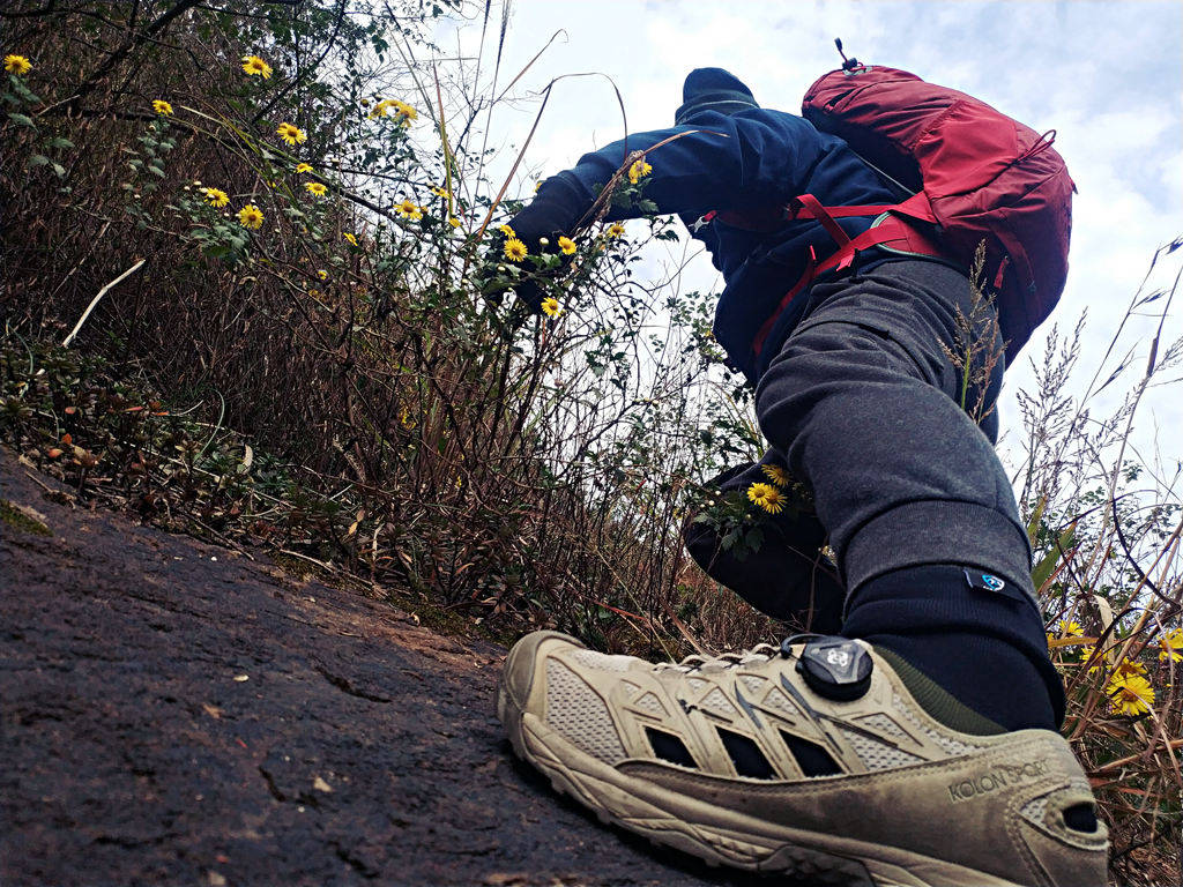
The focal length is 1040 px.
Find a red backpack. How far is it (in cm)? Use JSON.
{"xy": [950, 187], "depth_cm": 136.7}
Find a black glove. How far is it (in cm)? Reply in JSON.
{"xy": [532, 233], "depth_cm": 153.1}
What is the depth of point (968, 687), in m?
0.911
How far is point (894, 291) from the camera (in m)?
1.280
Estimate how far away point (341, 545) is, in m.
1.471
